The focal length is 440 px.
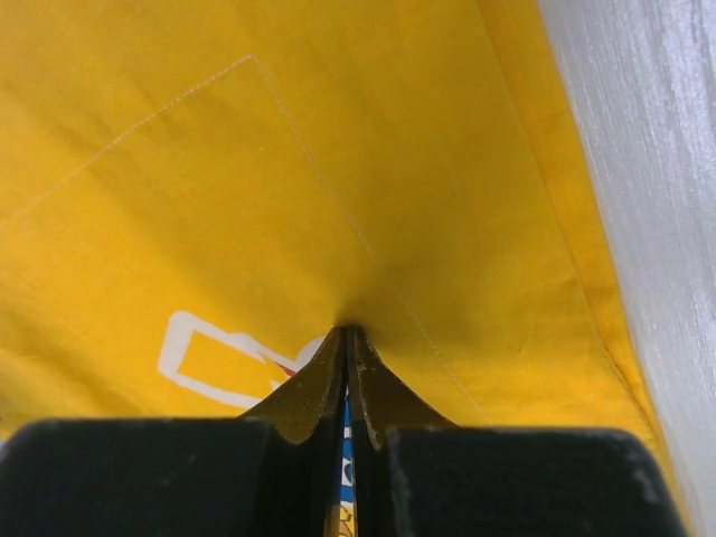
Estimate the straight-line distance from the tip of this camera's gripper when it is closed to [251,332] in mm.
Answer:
37

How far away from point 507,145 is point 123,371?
7.50 inches

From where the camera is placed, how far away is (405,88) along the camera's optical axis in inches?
3.48

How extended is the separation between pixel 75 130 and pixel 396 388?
0.365 ft

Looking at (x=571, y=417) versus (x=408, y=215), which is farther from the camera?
(x=571, y=417)

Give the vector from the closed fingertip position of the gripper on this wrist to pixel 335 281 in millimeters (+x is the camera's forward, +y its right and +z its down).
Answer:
(-17, -3, -17)

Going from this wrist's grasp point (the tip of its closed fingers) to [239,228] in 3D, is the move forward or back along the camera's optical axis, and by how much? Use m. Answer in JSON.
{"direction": "back", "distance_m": 0.021}

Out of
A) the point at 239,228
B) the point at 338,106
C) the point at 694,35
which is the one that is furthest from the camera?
the point at 239,228

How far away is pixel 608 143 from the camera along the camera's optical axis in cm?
8.2

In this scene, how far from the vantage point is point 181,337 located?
6.80 inches

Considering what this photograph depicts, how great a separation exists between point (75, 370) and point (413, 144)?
19.6 cm

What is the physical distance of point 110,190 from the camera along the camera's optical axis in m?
0.132

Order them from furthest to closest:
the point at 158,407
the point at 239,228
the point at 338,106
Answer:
the point at 158,407
the point at 239,228
the point at 338,106

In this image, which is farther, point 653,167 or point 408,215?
point 408,215

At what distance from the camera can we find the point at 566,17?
2.81 inches

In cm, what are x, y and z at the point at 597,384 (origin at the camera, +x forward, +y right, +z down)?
(12.4, 6.9, 3.2)

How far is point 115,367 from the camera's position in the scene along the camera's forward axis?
0.651ft

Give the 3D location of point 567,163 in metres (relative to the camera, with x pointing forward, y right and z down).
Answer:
(0.088, 0.042, -0.022)

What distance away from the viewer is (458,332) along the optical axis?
0.129m

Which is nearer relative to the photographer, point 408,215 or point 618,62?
point 618,62

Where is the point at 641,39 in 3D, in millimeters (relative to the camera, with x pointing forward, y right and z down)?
(70, 46, -38)

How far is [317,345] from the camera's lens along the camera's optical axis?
153 millimetres

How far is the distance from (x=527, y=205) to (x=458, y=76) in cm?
3.2

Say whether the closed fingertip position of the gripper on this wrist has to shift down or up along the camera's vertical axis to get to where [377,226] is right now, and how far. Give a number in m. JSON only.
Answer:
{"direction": "up", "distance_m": 0.032}

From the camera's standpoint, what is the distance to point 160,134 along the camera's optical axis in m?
0.115

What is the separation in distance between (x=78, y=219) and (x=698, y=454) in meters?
0.208
